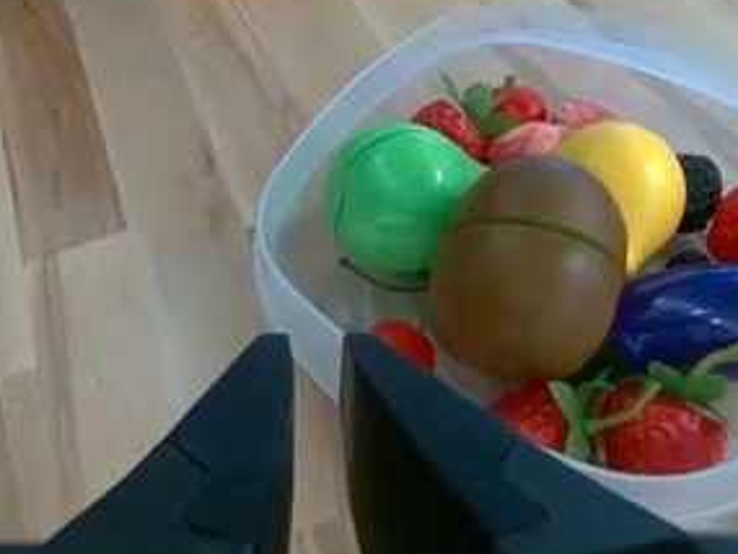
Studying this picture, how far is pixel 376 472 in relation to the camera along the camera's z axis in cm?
8.8

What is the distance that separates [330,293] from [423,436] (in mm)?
227

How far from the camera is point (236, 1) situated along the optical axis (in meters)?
0.417

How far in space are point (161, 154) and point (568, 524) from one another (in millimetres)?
316

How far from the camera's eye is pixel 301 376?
0.949 feet

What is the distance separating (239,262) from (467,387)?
0.321ft

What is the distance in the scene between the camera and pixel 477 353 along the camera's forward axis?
0.240 meters

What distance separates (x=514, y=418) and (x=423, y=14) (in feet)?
0.743

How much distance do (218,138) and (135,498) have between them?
307 mm

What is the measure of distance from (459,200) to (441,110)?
0.211 feet

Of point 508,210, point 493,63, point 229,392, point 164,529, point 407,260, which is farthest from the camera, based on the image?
point 493,63

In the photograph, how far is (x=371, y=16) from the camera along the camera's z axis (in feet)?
1.321

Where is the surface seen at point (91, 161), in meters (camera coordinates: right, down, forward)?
(-0.120, -0.050, 0.353)

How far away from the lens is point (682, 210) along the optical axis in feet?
0.940

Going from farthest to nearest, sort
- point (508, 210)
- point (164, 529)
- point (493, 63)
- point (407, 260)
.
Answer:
point (493, 63) > point (407, 260) > point (508, 210) > point (164, 529)

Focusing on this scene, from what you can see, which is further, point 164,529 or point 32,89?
point 32,89

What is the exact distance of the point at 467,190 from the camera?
0.256 m

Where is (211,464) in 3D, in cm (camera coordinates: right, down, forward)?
(-1.3, 1.6, 7.1)

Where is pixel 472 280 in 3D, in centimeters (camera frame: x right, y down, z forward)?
(2.7, 0.1, 23.5)

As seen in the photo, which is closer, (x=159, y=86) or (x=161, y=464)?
(x=161, y=464)

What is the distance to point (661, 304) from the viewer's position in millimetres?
258

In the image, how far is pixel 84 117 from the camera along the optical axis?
370 mm

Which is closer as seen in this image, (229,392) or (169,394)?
(229,392)
